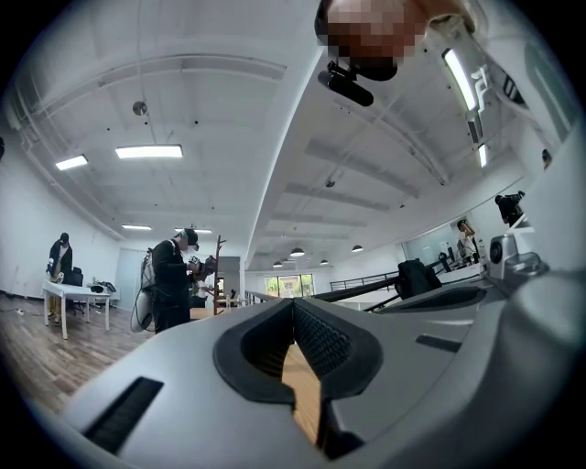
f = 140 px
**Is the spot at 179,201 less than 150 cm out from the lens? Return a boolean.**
false

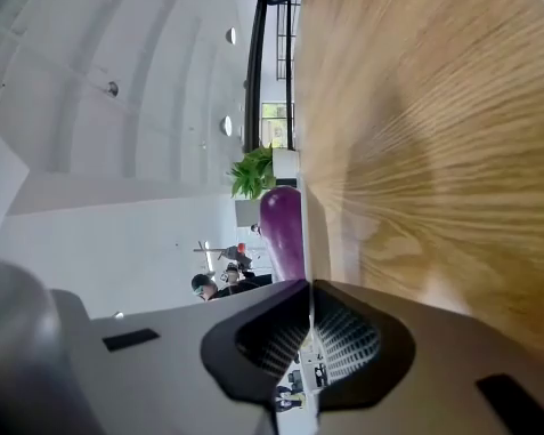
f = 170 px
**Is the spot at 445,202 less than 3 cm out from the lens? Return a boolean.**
false

